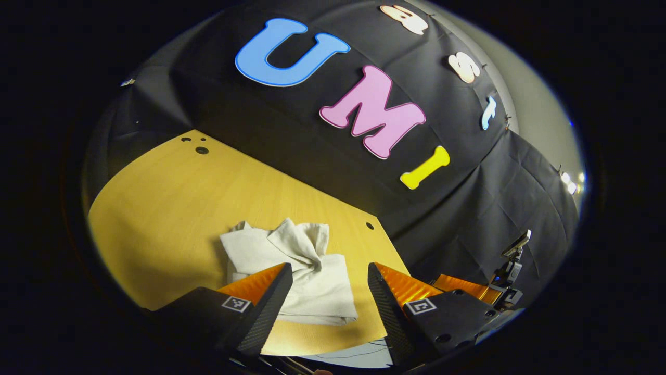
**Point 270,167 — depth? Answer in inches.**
About 26.4 inches

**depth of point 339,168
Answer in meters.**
About 0.653 meters

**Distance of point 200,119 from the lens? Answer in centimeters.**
About 46.7 centimeters

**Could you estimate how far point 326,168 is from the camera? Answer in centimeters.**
About 65.5 centimeters

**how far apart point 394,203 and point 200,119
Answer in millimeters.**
About 1024 millimeters

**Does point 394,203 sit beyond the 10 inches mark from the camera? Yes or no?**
Yes

